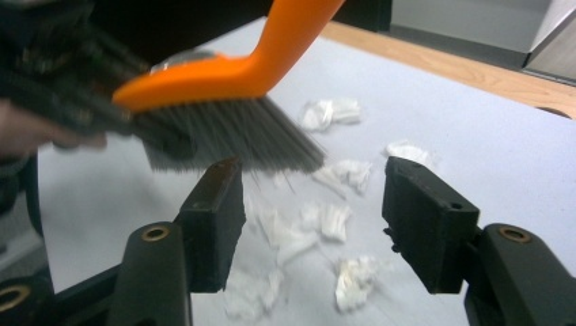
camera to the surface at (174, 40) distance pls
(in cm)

Approx. 68.3 cm

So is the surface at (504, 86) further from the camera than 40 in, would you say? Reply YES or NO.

NO

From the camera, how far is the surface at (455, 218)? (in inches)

Approx. 2.8 in

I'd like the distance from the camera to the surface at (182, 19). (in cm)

Approx. 67.2 cm

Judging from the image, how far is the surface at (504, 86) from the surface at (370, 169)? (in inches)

Approx. 10.3 in

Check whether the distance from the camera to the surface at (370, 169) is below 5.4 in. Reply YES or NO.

NO

